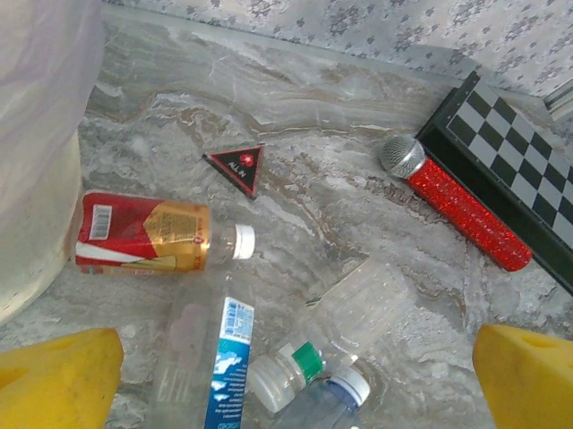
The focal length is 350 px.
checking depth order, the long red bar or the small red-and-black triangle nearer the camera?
the small red-and-black triangle
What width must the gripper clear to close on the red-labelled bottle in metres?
0.054 meters
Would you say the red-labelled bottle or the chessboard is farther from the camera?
the chessboard
